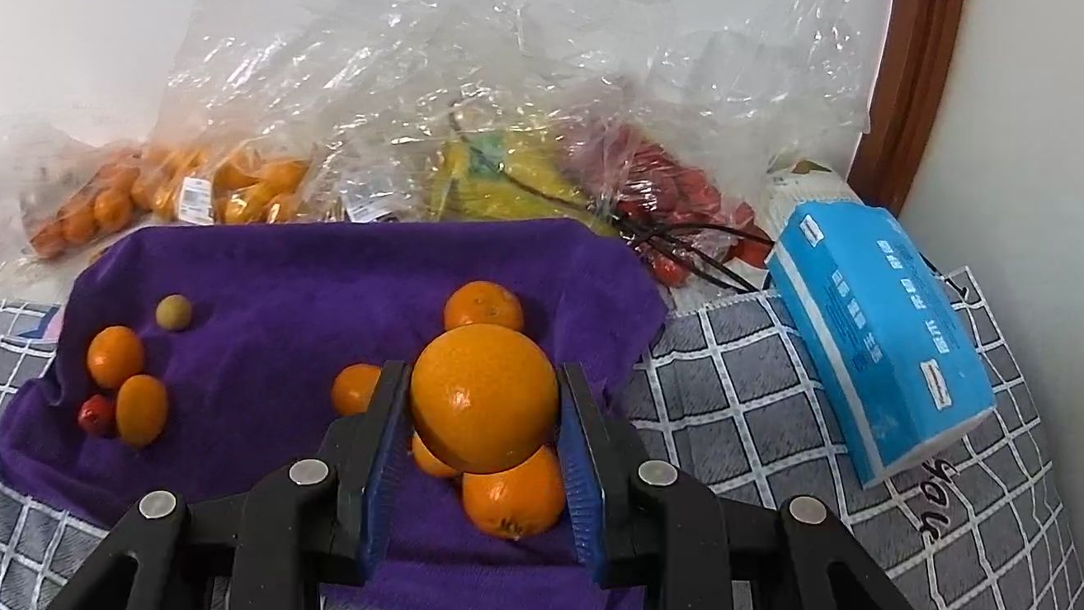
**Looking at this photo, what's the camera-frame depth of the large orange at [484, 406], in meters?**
Somewhere near 0.100 meters.

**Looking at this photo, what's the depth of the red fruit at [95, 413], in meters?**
Somewhere near 0.221 meters.

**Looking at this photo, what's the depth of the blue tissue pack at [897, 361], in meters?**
Somewhere near 0.175 meters.

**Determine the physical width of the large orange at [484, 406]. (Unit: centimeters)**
I'd say 3.1 centimeters.

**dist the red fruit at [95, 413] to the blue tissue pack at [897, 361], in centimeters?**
Just about 42.3 centimeters.

